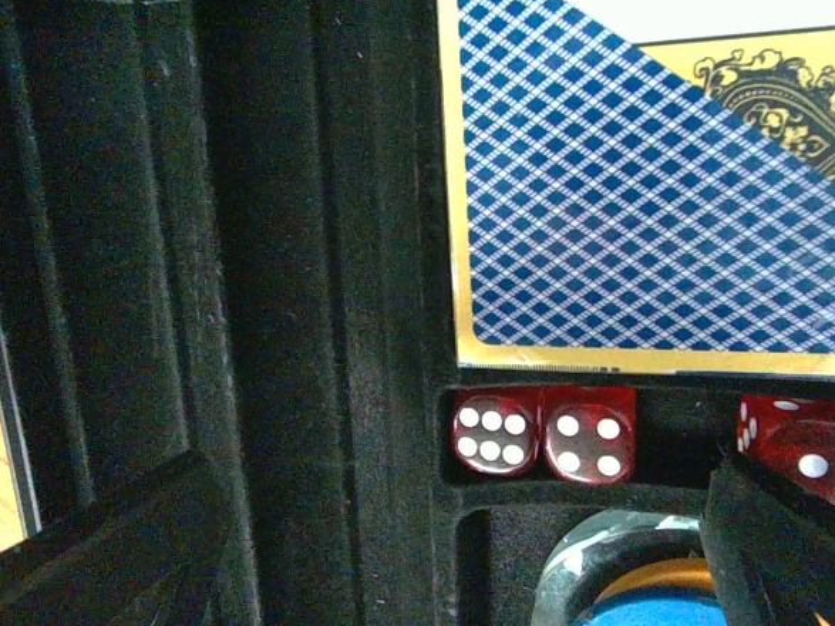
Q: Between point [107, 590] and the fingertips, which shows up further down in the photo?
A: point [107, 590]
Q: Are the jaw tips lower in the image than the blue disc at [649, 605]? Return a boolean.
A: false
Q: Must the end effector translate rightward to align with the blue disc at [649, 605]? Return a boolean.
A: true
